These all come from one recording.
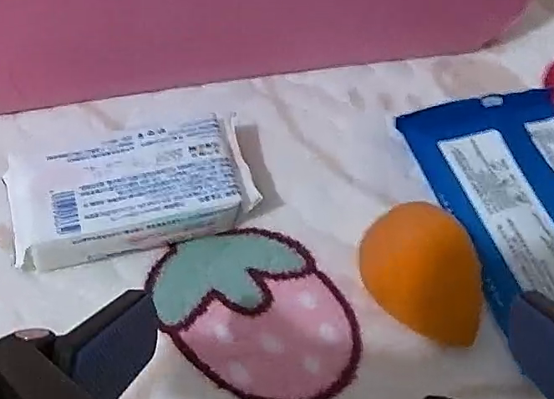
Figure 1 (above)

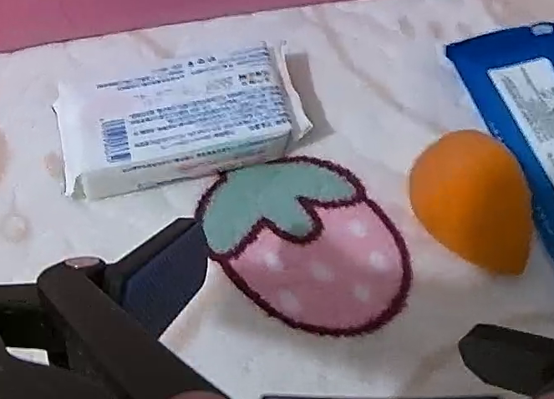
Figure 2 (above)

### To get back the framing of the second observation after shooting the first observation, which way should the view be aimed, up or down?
down

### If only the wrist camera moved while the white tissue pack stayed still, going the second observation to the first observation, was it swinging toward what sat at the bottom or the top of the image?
the top

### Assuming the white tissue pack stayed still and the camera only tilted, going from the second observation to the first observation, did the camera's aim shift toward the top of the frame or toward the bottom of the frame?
toward the top of the frame

